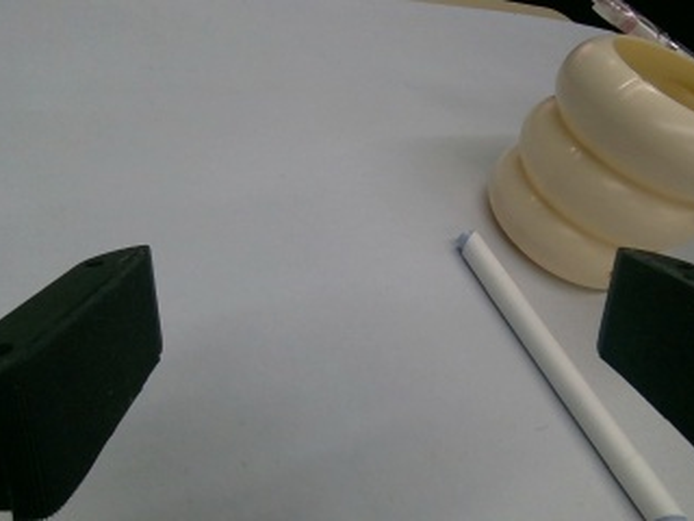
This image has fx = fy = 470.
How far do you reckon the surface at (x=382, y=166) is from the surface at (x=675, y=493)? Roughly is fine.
20 centimetres
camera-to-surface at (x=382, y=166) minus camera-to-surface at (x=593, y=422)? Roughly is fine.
The surface at (x=382, y=166) is farther by 8 centimetres.
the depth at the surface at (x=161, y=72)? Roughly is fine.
It's roughly 26 centimetres from the lens.
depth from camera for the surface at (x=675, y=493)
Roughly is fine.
Its depth is about 19 centimetres.
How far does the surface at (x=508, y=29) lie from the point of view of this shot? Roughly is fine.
That's 49 centimetres.
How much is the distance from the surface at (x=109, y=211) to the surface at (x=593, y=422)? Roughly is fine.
21 centimetres or so.
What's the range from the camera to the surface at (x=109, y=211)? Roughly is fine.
Roughly 19 centimetres from the viewpoint.
